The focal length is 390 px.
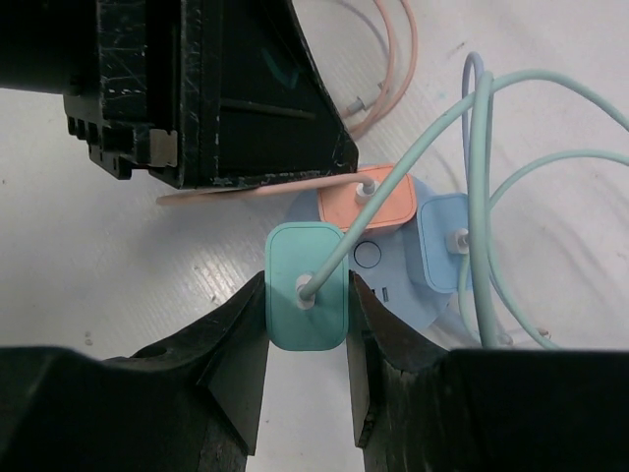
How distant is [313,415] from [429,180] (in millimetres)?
160

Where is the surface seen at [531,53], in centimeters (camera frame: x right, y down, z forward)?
(13.3, -11.5, 24.3)

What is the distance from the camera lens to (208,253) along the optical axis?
24.2 cm

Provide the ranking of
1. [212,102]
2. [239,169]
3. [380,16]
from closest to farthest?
1. [212,102]
2. [239,169]
3. [380,16]

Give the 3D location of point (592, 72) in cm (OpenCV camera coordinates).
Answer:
(17.0, -10.2, 24.1)

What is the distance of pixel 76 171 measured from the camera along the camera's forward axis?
0.820 feet

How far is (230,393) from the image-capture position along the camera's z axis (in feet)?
0.245

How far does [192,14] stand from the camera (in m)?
0.091

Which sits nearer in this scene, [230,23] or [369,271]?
[230,23]

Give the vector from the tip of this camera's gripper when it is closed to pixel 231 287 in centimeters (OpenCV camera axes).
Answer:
(-5.1, 1.5, 9.1)

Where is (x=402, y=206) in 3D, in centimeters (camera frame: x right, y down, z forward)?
(3.4, -1.2, 16.7)

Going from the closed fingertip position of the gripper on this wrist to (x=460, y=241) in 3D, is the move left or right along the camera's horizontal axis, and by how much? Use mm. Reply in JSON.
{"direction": "right", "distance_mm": 63}

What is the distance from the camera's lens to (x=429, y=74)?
24.5cm

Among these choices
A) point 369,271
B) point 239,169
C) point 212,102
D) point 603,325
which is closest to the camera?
point 212,102

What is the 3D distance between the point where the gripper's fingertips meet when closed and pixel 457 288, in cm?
6.6

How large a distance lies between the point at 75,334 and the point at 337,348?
6.52 inches

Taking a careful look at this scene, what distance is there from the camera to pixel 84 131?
125 mm

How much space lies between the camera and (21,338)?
0.797ft

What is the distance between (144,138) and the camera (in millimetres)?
92

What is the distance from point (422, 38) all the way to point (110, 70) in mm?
214

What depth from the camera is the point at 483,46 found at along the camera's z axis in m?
0.245

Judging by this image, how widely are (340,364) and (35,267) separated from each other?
0.669 ft

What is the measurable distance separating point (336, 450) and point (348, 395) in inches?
1.31

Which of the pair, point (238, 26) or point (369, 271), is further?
point (369, 271)

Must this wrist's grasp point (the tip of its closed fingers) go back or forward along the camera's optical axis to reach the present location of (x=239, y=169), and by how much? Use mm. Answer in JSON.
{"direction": "back", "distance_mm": 26}

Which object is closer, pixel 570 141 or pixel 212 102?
pixel 212 102

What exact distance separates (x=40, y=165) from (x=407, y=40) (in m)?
0.253
